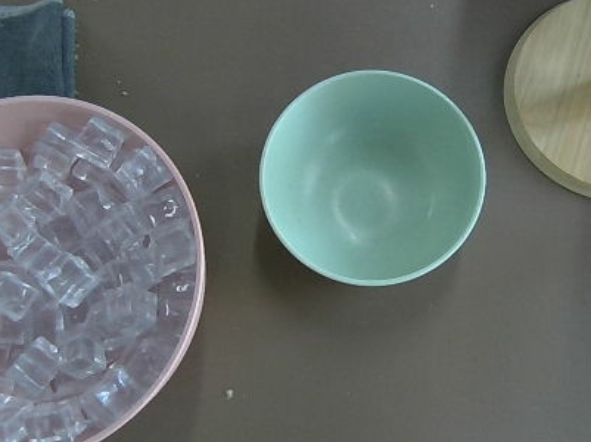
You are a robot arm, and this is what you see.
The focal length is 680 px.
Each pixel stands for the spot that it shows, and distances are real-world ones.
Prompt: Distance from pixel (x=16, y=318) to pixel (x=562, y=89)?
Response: 0.378 m.

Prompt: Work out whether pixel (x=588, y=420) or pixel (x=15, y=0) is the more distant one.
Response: Pixel (x=15, y=0).

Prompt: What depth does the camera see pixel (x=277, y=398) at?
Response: 0.433 m.

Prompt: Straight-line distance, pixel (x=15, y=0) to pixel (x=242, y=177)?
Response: 0.221 m.

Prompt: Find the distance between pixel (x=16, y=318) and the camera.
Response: 0.417 m.

